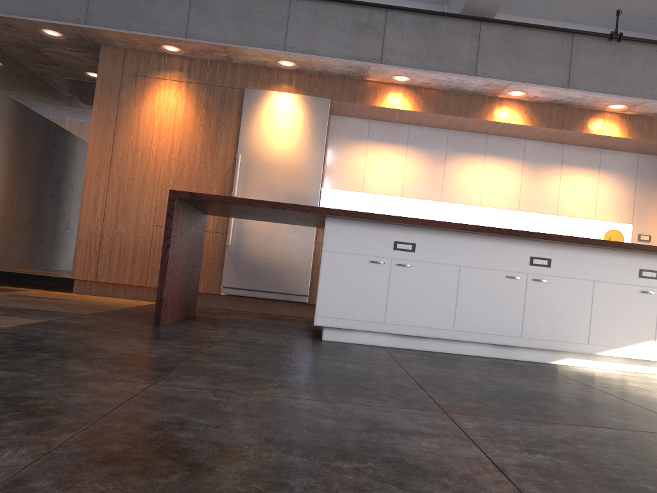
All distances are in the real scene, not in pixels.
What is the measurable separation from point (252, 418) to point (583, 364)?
3311 mm

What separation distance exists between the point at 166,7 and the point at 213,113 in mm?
1131

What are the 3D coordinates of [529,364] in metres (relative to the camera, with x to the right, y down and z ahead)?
(1.26, 0.76, 4.06)

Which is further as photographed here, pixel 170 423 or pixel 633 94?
pixel 633 94

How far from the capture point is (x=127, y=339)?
3.18 m

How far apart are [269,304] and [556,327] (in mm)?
3171

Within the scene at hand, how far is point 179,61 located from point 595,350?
16.7ft

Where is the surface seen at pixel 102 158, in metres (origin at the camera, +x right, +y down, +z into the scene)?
(-2.71, -1.09, 6.16)

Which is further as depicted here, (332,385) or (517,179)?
(517,179)

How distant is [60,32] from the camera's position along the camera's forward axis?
5.95 metres

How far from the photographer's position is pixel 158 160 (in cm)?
620

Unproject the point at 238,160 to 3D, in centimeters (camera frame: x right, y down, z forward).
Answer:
(-124, -107, 616)

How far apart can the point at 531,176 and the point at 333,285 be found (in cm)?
389

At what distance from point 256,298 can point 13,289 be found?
7.99 feet

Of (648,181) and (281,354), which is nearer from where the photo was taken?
(281,354)

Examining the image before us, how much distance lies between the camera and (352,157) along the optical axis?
6887 mm

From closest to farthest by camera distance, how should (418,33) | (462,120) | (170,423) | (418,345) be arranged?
(170,423) → (418,345) → (418,33) → (462,120)

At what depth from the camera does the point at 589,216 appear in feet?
23.1

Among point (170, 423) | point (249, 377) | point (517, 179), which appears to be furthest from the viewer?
point (517, 179)

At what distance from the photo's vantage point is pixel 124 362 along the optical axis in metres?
2.47

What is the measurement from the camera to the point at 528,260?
4.27 m

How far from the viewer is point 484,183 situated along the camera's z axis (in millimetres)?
6984

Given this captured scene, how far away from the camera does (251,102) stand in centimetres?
624
